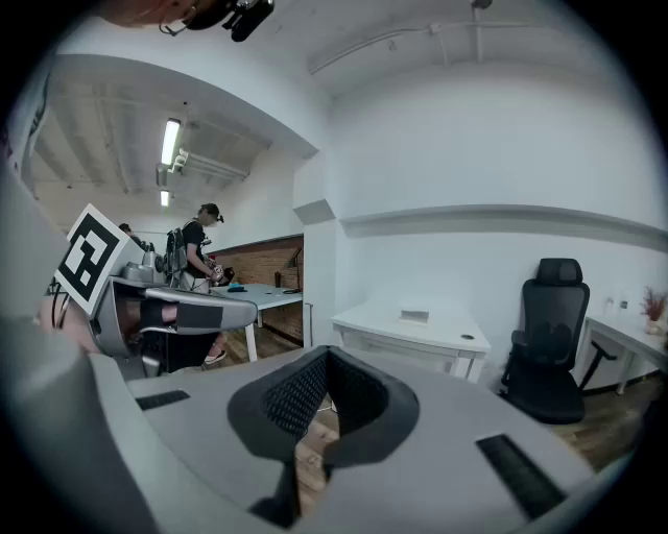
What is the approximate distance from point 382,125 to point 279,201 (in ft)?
4.732

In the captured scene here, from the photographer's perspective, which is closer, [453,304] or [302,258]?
[453,304]

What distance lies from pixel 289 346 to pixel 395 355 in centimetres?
130.9

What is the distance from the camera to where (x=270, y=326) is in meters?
2.220

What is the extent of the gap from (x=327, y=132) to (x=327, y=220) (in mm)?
956

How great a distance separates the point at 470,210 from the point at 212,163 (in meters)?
3.579

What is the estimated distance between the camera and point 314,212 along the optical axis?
53.13 inches

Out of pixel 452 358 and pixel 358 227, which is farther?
pixel 358 227

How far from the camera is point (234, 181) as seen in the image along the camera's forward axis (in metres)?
2.847

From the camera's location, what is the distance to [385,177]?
3.547 ft

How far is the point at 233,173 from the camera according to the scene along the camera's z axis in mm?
2390

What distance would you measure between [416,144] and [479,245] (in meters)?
0.866

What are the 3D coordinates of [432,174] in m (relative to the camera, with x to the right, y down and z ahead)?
(0.680, -0.639, 0.887)

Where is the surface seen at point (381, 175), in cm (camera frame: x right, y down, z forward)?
(37.3, -71.6, 109.9)

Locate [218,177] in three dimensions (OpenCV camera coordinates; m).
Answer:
(-2.616, -2.047, 2.834)

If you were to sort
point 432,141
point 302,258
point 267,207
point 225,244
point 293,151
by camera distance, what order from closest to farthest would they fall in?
point 432,141
point 293,151
point 302,258
point 267,207
point 225,244

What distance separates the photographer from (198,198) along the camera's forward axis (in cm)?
339.5

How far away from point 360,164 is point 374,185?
0.254m

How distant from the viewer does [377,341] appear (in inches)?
28.76

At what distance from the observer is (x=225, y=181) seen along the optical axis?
3.025m

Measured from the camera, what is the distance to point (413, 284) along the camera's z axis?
112.9cm

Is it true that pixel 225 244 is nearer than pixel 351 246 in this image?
No

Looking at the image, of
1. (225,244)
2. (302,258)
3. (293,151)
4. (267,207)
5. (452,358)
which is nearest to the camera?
(452,358)
